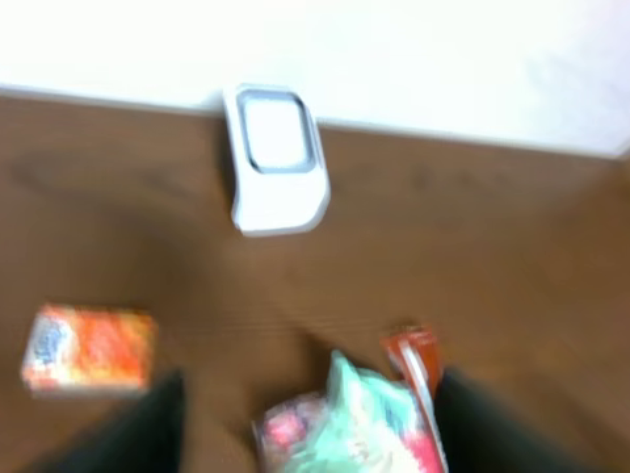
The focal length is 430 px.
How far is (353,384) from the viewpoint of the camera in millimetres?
293

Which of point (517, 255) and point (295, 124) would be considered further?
point (517, 255)

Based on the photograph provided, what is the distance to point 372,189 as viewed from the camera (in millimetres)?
515

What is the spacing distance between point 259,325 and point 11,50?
328 millimetres

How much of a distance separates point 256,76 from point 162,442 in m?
0.443

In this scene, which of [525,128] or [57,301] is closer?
[57,301]

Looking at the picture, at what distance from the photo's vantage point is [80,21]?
36.6 centimetres

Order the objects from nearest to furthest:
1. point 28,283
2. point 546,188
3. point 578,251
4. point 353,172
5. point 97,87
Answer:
point 28,283, point 97,87, point 353,172, point 578,251, point 546,188

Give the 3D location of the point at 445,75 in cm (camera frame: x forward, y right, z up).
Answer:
(54.1, 16.5, 20.4)

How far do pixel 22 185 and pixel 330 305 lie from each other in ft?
0.946

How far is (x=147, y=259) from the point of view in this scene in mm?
364

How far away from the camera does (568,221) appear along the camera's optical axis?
2.111 ft

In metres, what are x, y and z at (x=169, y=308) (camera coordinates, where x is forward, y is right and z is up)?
(0.349, -0.120, -0.059)

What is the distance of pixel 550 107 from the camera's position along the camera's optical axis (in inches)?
25.76

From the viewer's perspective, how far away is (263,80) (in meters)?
0.473

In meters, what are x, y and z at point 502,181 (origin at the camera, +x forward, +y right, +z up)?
(0.631, 0.276, 0.080)

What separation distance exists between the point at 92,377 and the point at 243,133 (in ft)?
0.742

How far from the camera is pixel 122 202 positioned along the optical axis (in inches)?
15.04

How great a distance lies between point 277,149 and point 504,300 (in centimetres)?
31.8

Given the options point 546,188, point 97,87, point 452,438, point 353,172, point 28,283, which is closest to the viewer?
point 452,438

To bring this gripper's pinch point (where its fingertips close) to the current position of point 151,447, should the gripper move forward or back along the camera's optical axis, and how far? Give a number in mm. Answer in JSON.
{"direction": "back", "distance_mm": 19}

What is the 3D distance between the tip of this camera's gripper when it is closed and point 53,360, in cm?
24.8

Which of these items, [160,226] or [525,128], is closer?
[160,226]

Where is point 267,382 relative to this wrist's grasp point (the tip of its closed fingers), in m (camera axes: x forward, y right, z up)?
(0.251, -0.037, -0.085)

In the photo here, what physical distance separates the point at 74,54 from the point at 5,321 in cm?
24.7

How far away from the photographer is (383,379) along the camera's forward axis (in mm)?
388

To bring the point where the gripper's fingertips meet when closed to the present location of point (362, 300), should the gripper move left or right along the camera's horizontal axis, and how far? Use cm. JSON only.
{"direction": "right", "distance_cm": 4.9}
